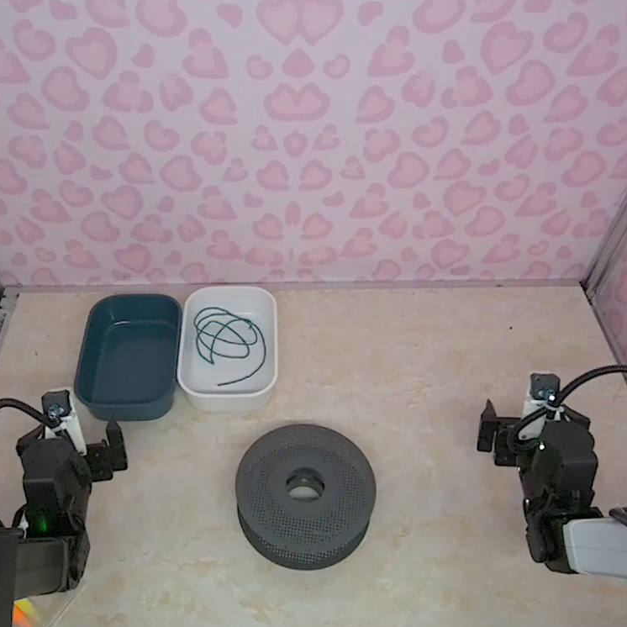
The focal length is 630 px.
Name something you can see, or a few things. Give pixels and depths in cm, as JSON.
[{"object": "dark grey spool", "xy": [305, 492], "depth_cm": 94.8}, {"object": "dark green cable", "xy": [218, 331], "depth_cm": 115.0}, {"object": "dark teal plastic bin", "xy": [132, 349], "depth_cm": 114.1}, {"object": "white plastic bin", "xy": [227, 342], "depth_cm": 109.5}]
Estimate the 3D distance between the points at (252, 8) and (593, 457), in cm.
73.2
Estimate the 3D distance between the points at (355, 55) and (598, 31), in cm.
34.5
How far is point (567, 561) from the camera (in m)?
0.682
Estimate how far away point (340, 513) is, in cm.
90.0
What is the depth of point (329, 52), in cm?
92.9
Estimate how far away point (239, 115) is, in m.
0.999
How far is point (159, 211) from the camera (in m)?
1.130
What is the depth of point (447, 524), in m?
0.922
